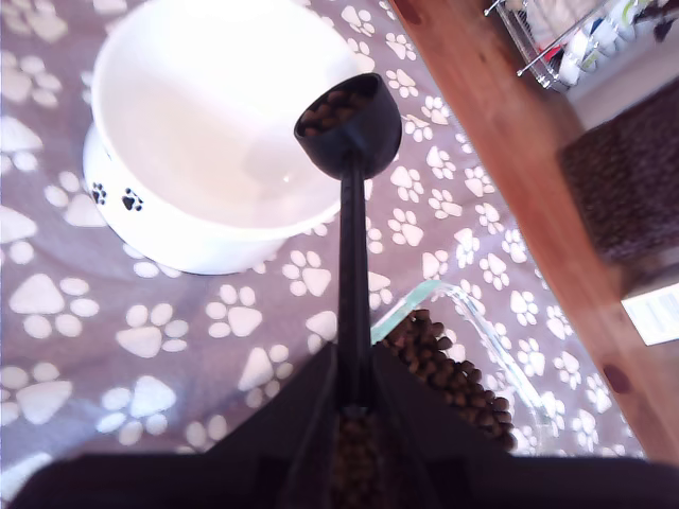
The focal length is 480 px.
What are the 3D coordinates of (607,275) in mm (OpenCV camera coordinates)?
(271, 19, 502)

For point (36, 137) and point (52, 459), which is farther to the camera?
point (36, 137)

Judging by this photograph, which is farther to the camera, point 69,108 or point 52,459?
point 69,108

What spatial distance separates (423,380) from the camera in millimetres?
264

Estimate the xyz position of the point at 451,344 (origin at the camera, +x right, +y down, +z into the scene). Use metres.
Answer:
(0.062, 0.052, 0.285)

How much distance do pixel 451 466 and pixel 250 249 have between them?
20.7 cm

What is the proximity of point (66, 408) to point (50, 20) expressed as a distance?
20.9 cm

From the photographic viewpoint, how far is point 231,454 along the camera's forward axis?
0.074m

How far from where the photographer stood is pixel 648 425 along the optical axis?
44.7 centimetres

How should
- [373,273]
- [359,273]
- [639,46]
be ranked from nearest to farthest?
1. [359,273]
2. [373,273]
3. [639,46]

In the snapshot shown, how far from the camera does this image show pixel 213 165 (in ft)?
0.770

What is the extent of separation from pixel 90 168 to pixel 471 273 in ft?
0.898

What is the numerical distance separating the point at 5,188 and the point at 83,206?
3.2 centimetres

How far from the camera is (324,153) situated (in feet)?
0.663

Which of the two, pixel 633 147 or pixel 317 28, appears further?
pixel 633 147

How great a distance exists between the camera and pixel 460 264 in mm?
376

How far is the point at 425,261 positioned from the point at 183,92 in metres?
0.198

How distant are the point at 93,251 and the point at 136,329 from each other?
0.140ft

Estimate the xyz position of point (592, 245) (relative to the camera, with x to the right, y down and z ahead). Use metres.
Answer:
(0.258, -0.012, 0.507)

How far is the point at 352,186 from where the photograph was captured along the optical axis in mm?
176

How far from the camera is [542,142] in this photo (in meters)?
0.528

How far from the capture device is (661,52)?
1.687 feet

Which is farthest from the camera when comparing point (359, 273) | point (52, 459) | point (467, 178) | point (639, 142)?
point (639, 142)
